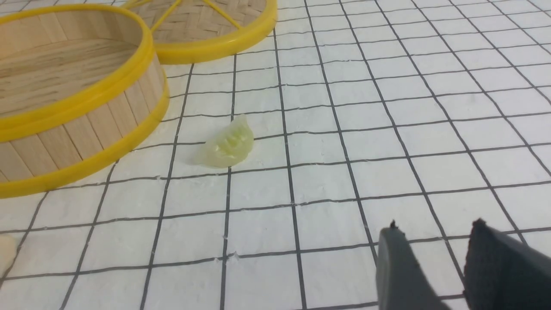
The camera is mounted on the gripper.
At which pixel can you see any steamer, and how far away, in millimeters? column 78, row 107, 292 millimetres
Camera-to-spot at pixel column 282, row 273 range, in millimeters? 245
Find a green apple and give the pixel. green apple not visible
